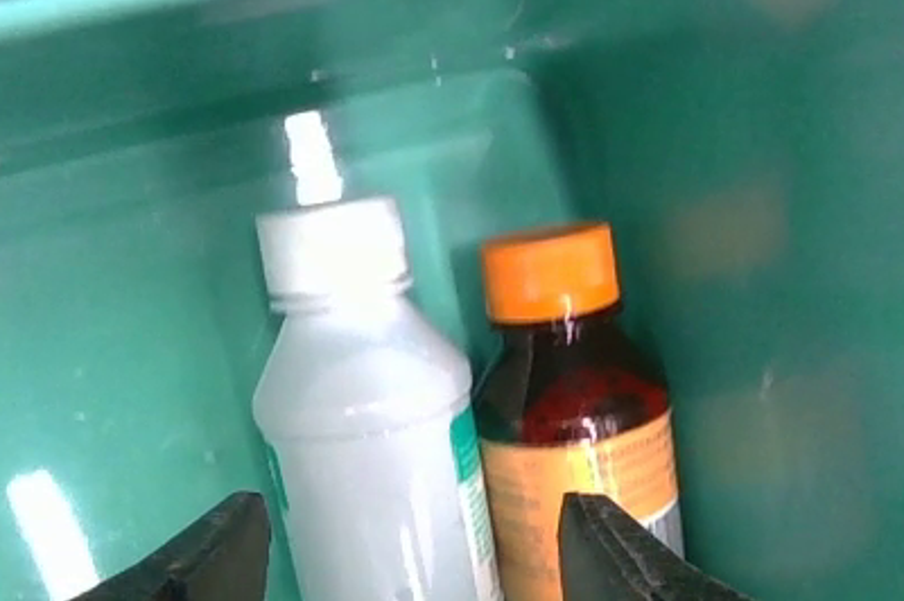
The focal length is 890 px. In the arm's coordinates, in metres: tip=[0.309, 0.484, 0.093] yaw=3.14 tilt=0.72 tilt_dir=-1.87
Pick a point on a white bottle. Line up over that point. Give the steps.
White bottle: pixel (371, 495)
Going straight down, the gripper lands at: (380, 460)
Error right in the image: about -0.002 m
Error up in the image: about -0.007 m
Image right, in the arm's axes = (cos(yaw), sin(yaw)) = (cos(3.14), sin(3.14)) = (-1.000, 0.002)
Image up, in the arm's axes = (-sin(yaw), cos(yaw)) = (-0.002, -1.000)
Move = error right * image right + error up * image up = -0.002 * (-1.000, 0.002) + (-0.007) * (-0.002, -1.000) = (0.002, 0.007) m
Goal = tip + move = (0.309, 0.484) + (0.002, 0.007) = (0.311, 0.491) m
Length of the move = sqrt(0.002^2 + 0.007^2) = 0.007 m
Lined up to begin with (within 0.02 m)? 0.007 < 0.02, so yes
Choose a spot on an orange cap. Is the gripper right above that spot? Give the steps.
Orange cap: pixel (550, 274)
Going straight down, the gripper lands at: (380, 460)
Error right in the image: about 0.035 m
Error up in the image: about 0.037 m
Image right, in the arm's axes = (cos(yaw), sin(yaw)) = (cos(3.14), sin(3.14)) = (-1.000, 0.002)
Image up, in the arm's axes = (-sin(yaw), cos(yaw)) = (-0.002, -1.000)
Move = error right * image right + error up * image up = 0.035 * (-1.000, 0.002) + 0.037 * (-0.002, -1.000) = (-0.035, -0.037) m
Goal = tip + move = (0.309, 0.484) + (-0.035, -0.037) = (0.274, 0.447) m
Length of the move = sqrt((-0.035)^2 + (-0.037)^2) = 0.051 m
Lined up (within 0.02 m)? 0.051 >= 0.02, so no
